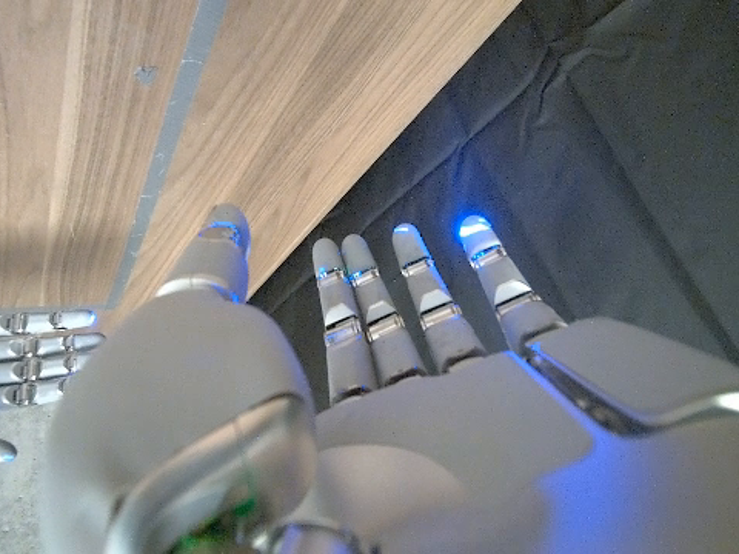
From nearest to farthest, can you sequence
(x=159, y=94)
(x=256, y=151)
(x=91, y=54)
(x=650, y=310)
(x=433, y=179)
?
(x=91, y=54), (x=159, y=94), (x=650, y=310), (x=256, y=151), (x=433, y=179)

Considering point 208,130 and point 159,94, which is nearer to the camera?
point 159,94

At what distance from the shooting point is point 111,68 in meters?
0.264

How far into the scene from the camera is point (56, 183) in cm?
32.2

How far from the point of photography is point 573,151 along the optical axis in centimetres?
37.9

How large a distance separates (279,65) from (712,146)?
0.378 m

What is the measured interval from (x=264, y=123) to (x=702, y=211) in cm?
41.2

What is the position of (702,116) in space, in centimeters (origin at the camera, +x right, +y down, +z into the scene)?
(27.8, -12.3, 32.4)

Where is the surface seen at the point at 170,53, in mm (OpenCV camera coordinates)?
(-165, -169, 274)

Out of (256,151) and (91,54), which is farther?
(256,151)

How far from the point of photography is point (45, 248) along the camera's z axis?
15.04 inches

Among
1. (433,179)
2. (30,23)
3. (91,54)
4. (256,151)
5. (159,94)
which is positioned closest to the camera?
(30,23)

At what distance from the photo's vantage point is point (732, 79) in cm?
31.6

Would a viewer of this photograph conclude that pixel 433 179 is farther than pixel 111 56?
Yes

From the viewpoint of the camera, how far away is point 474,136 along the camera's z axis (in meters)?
0.442

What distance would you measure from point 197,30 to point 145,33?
39mm

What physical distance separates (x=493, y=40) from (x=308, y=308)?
1.440ft

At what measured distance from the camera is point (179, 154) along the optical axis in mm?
358

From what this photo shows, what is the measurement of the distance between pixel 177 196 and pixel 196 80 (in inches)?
5.90

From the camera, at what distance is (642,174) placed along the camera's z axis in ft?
1.130

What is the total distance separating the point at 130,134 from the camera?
0.316m

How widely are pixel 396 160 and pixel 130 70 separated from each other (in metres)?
0.332

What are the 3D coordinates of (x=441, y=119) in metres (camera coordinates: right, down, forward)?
(0.090, -0.188, 0.467)
